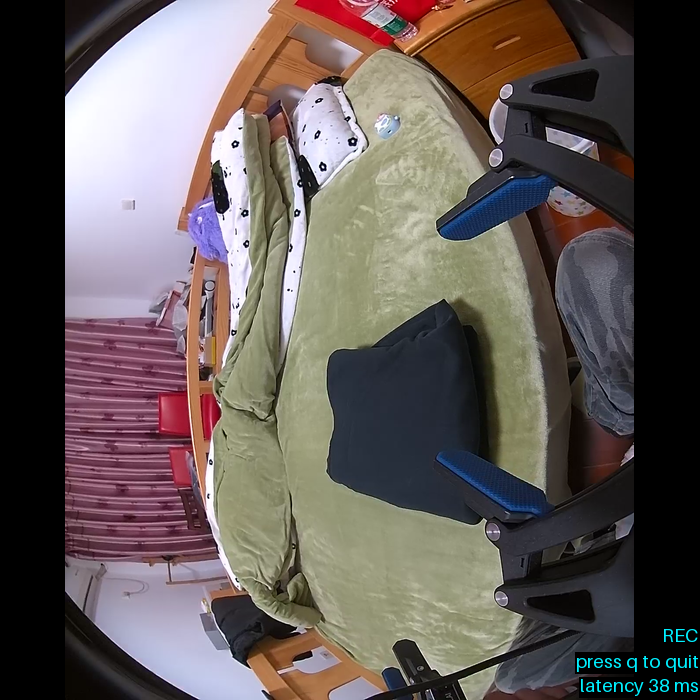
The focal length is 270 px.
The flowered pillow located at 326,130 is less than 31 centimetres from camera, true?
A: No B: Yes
A
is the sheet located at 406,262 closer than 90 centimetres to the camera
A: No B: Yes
B
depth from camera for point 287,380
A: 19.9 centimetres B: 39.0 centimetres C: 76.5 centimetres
C
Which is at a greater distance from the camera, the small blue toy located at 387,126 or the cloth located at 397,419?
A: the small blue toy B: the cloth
A
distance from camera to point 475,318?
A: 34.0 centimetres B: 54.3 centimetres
A
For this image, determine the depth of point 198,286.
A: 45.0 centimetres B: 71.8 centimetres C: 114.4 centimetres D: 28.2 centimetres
C
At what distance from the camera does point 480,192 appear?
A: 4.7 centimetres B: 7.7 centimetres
B
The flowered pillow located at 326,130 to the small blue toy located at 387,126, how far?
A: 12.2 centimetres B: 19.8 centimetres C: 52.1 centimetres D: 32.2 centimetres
B
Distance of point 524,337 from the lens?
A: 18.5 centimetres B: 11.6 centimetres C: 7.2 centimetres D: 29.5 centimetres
D
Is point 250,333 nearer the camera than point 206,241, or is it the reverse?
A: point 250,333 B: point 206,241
A
